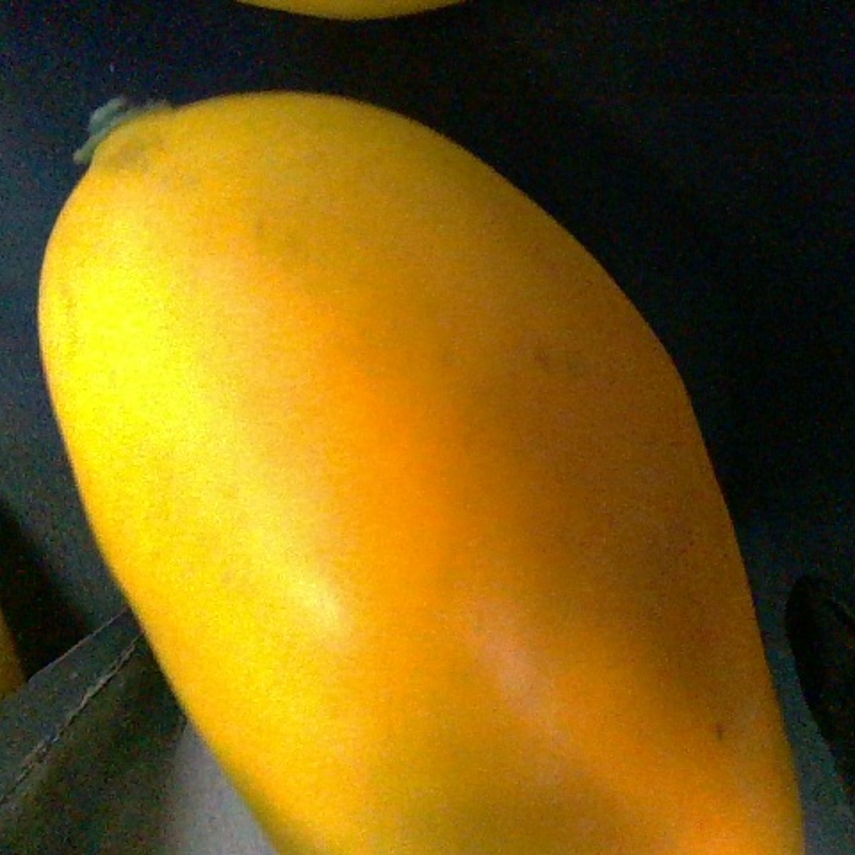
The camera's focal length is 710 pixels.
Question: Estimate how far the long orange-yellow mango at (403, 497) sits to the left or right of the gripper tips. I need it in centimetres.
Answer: 1.0 left

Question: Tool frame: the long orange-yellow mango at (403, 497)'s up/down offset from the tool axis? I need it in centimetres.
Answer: 3.7 up

